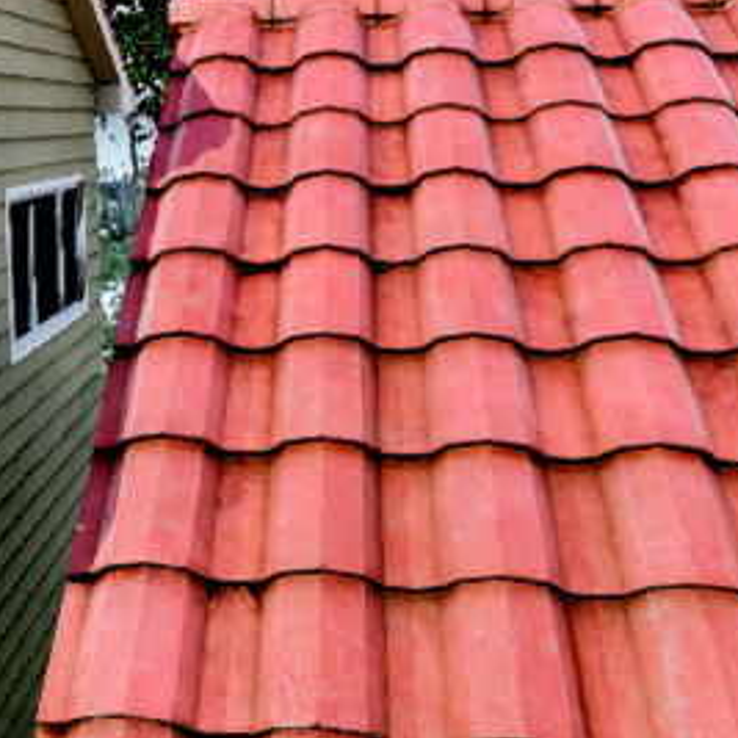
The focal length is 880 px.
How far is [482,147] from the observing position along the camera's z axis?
12.8ft

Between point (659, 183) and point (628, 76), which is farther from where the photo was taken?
point (628, 76)

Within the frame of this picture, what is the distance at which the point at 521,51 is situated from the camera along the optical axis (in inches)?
168

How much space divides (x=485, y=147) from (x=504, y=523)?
170 cm

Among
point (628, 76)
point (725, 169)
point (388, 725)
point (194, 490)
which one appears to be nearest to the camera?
point (388, 725)

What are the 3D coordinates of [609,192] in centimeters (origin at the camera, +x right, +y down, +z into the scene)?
(99, -76, 377)

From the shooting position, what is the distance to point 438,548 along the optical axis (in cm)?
308

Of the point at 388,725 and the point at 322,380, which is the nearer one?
the point at 388,725

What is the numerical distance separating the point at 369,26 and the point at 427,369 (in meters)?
2.13

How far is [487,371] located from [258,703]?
4.28 ft

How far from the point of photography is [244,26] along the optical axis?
4.41m

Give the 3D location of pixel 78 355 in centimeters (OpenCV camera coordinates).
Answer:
(-285, -15, 855)

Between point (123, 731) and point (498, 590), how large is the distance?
3.82 feet

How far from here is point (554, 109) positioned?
13.2ft

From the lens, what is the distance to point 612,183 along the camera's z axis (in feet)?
12.5

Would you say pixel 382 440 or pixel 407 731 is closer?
pixel 407 731

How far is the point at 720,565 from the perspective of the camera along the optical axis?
3004mm

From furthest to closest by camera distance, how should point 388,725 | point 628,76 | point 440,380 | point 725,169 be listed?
1. point 628,76
2. point 725,169
3. point 440,380
4. point 388,725

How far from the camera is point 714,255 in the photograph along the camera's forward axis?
365cm

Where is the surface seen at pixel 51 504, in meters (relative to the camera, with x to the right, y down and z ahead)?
(-2.83, 1.15, 7.97)

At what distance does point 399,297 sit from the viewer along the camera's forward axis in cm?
359

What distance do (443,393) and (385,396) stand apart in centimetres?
21

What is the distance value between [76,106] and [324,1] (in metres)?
4.44
